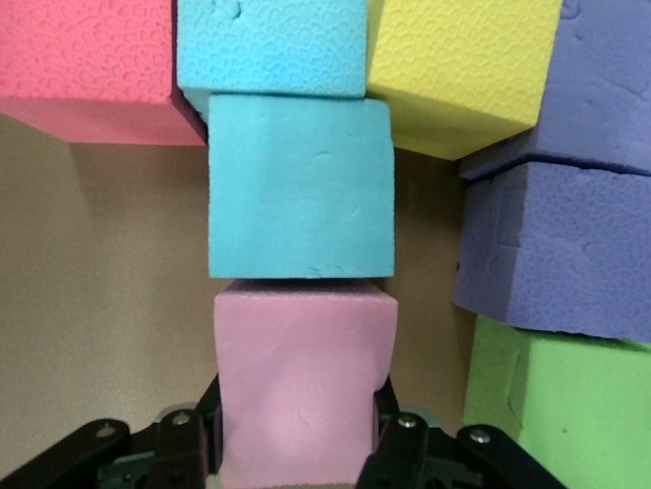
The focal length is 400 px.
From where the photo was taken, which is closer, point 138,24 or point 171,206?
point 138,24

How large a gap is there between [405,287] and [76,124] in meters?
0.154

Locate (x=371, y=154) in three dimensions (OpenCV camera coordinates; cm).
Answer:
(1.4, -3.1, 12.8)

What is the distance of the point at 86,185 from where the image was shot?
0.572 feet

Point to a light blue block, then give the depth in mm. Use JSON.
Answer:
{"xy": [300, 187], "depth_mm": 126}

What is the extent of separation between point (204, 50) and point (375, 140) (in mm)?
59

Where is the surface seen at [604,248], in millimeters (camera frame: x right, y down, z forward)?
(97, 0, 138)

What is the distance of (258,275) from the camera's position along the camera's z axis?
4.95 inches

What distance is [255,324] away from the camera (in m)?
0.123

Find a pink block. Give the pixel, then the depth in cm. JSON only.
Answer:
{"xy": [302, 387], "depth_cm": 12.7}

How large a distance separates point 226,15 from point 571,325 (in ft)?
0.503

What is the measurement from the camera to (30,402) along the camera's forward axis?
0.578ft

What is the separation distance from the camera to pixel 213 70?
12.0 cm

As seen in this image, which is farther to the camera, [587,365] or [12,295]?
[12,295]

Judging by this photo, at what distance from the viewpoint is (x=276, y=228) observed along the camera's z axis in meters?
0.126

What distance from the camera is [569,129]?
135mm

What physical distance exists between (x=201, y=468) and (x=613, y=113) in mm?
168

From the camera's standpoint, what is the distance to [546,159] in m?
0.136

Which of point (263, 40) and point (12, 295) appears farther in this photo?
point (12, 295)
